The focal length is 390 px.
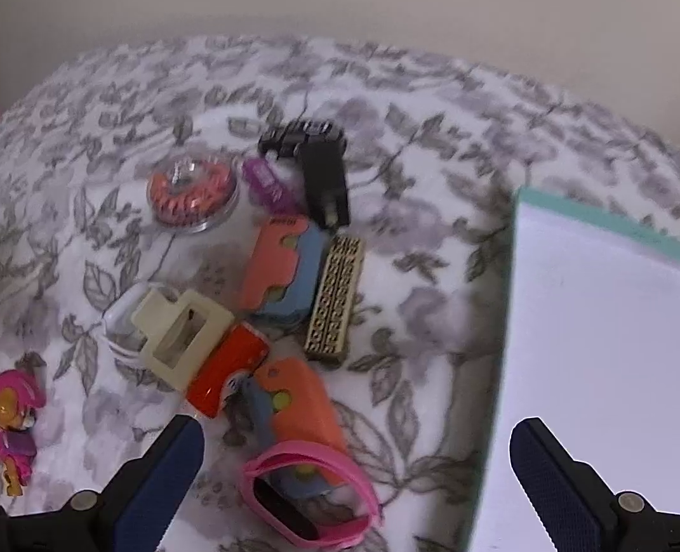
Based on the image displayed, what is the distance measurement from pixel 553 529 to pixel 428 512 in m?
0.114

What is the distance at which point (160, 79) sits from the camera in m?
0.439

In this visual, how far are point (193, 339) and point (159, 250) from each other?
10.3cm

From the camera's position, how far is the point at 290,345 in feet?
0.731

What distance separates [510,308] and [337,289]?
0.098m

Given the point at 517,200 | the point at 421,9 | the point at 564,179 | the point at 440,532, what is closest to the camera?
the point at 440,532

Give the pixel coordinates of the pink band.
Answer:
(309, 501)

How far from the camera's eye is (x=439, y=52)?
0.424 m

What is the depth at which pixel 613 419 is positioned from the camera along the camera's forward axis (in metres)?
0.180

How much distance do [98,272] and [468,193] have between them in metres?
0.292

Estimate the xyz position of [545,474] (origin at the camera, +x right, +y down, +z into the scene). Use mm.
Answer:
(51, 48, 78)

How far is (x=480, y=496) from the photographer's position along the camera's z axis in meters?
0.144

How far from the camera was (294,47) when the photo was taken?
1.462ft

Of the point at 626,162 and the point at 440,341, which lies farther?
the point at 626,162

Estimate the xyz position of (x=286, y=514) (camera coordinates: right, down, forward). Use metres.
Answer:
(-0.026, 0.110, 0.157)

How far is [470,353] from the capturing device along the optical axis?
21.4 cm

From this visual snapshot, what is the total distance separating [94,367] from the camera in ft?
0.718
